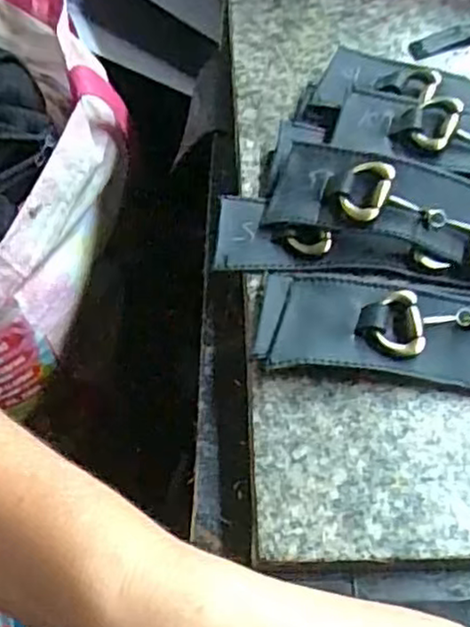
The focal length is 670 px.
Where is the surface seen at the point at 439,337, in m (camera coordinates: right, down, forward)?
(0.079, 0.012, 0.268)

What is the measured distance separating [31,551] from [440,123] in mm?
243

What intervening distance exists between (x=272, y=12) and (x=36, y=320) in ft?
0.704

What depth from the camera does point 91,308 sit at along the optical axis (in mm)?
493

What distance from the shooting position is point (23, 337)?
0.423m

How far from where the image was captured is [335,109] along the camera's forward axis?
0.325m

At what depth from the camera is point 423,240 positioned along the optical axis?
11.43 inches

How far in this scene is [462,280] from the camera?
287 mm

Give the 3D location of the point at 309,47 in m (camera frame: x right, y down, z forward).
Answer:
(0.036, -0.126, 0.373)

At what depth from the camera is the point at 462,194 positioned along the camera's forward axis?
11.62 inches

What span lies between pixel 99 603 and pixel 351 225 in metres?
0.188

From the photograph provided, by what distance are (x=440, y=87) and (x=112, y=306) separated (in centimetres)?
26.1

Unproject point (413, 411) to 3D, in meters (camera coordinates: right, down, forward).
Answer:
(0.068, 0.040, 0.260)

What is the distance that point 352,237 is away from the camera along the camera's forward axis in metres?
0.292

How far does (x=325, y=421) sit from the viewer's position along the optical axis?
0.838 ft

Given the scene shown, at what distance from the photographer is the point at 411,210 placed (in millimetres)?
290

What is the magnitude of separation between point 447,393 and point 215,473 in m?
0.096

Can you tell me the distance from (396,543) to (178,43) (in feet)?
2.417
